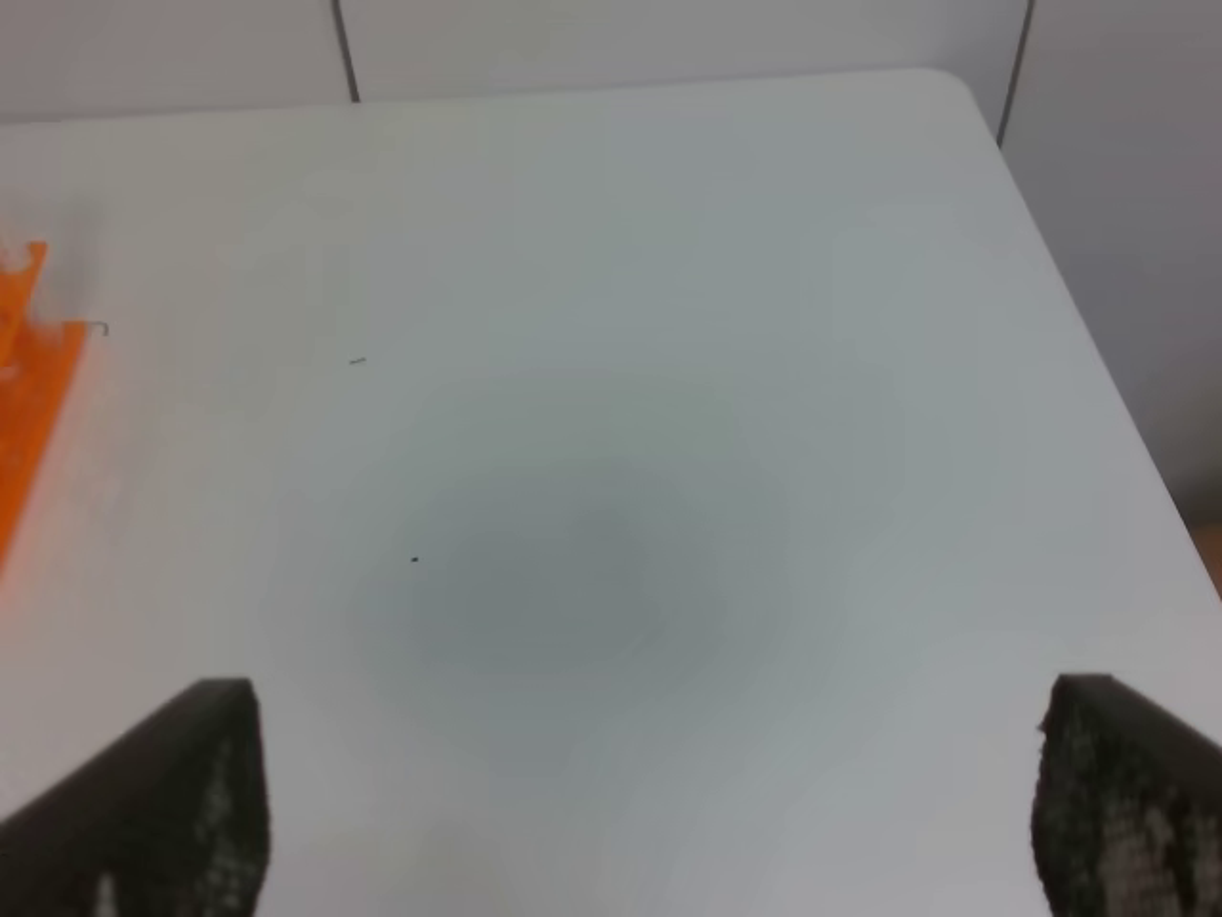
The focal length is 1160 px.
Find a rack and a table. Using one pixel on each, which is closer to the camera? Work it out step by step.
Rack: pixel (29, 423), depth: about 49.8 cm
Table: pixel (946, 98), depth: about 68.4 cm
Compare the depths: 49.8 < 68.4
Closer: rack
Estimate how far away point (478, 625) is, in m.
0.44
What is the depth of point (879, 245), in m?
0.59
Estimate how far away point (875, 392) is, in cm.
51.7
